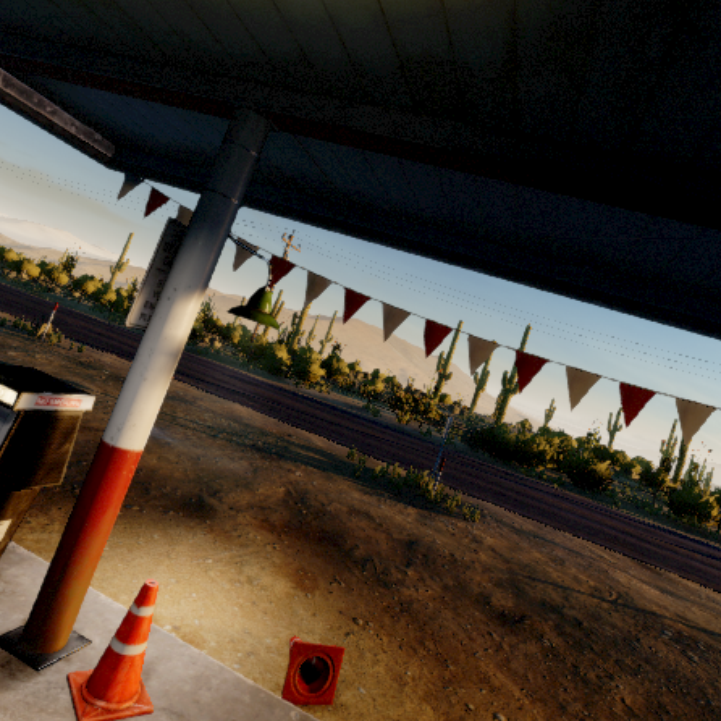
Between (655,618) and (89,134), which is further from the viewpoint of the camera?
(655,618)

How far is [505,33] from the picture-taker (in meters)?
2.22

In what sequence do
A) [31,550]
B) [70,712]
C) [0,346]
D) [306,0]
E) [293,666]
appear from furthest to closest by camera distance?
[0,346] → [31,550] → [293,666] → [70,712] → [306,0]

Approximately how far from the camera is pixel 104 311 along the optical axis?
3205 cm

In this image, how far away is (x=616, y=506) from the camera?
20.9m

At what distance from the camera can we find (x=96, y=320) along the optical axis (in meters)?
27.0

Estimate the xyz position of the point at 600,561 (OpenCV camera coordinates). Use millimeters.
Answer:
(4969, 4080, 10776)

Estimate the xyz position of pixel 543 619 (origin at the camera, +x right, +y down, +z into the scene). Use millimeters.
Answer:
(2508, 3463, 7220)

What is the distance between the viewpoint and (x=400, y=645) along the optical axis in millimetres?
5563

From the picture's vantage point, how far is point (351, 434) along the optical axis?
54.8 feet

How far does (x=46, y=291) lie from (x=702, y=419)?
3631 centimetres

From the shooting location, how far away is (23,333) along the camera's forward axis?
1570 cm

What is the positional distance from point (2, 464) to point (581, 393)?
4.69 meters

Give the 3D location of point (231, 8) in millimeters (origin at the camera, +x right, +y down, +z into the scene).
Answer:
(-732, -2021, 2832)

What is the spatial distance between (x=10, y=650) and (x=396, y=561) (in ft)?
16.1

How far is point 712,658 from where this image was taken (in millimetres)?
7610

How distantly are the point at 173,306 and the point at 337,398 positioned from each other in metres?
23.5

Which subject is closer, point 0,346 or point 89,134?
point 89,134

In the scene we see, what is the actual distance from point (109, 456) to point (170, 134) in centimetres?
376

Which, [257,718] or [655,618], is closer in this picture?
[257,718]

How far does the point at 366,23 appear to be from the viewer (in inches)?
99.1

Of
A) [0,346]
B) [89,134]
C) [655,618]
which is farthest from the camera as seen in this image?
[0,346]

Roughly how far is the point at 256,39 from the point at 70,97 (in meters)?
3.72
